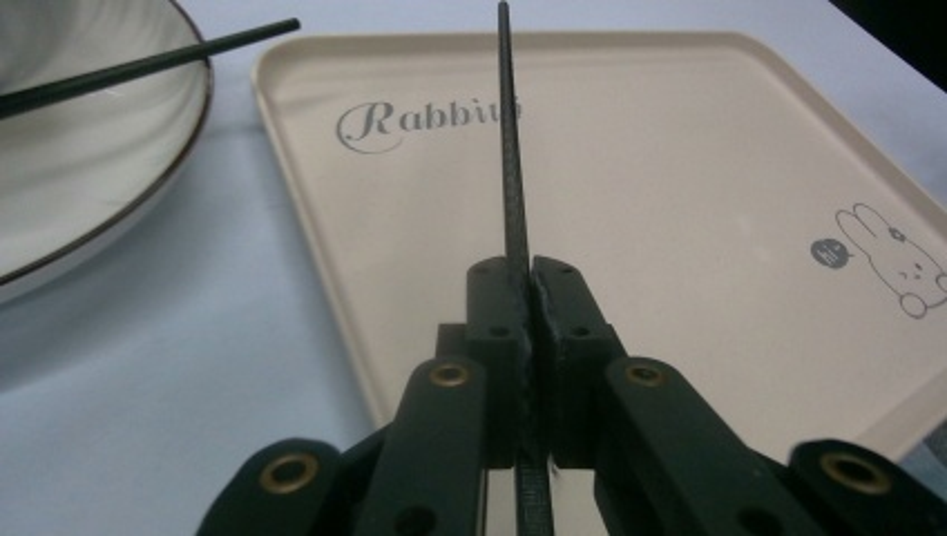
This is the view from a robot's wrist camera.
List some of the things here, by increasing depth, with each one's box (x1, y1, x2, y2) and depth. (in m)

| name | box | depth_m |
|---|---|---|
| white plate | [0, 0, 212, 302] | 0.161 |
| beige rectangular tray | [255, 34, 947, 460] | 0.253 |

